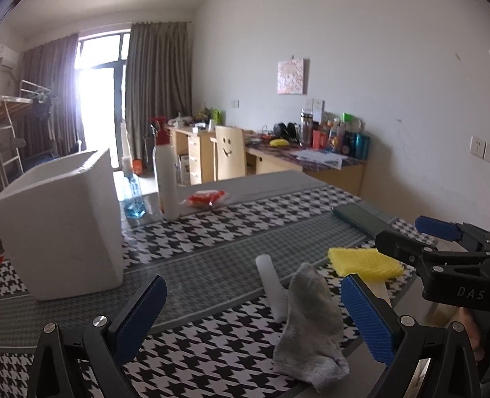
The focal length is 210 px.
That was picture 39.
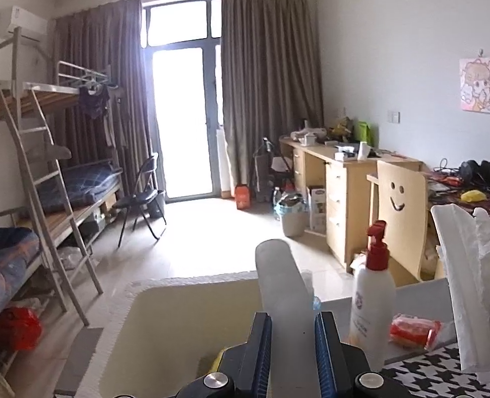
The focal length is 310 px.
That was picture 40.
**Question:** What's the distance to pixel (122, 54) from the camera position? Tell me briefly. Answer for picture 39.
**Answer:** Somewhere near 2.55 m.

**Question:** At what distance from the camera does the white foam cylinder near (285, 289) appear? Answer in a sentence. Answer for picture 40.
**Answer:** It's roughly 0.13 m from the lens.

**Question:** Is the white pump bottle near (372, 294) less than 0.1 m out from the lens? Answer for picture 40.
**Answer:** no

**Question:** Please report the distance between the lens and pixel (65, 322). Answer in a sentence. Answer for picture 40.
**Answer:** The camera is 1.61 m from pixel (65, 322).

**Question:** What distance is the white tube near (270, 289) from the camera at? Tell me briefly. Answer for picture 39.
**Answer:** 0.23 m or so.

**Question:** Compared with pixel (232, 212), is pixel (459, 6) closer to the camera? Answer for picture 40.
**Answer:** yes

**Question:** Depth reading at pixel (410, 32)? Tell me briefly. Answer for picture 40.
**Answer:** 1.66 m.

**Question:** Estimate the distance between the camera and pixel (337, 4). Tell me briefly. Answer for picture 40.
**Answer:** Maybe 2.68 m.

